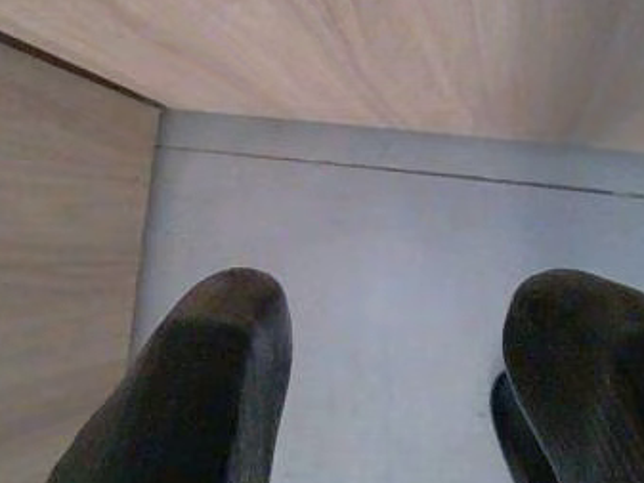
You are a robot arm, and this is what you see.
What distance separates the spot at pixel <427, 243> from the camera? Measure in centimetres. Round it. It's 68 centimetres away.
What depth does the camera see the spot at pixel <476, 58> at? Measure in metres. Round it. About 0.37 metres.
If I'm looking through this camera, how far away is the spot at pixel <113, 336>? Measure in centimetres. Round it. Its depth is about 71 centimetres.
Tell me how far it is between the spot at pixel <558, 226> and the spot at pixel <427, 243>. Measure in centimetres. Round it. Approximately 11 centimetres.
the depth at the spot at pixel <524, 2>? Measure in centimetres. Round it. That's 28 centimetres.
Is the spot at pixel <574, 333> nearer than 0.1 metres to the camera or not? yes
